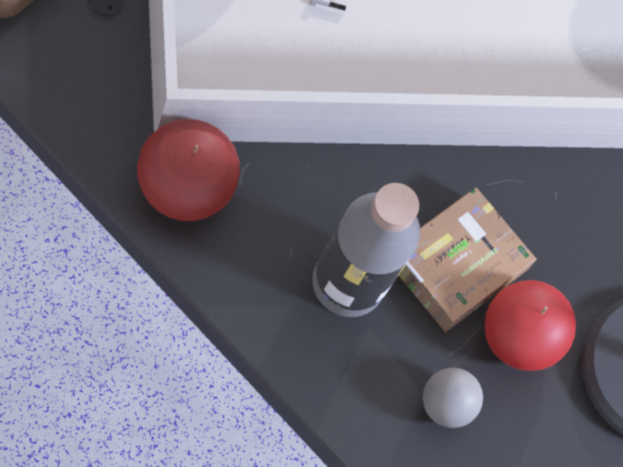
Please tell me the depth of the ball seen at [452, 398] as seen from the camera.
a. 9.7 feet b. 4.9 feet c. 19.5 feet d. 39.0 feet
b.
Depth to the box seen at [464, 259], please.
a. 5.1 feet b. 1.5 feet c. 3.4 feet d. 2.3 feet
a.
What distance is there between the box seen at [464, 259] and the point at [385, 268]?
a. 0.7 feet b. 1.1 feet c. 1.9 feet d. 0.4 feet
d.
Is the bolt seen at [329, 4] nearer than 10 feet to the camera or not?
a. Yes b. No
a.
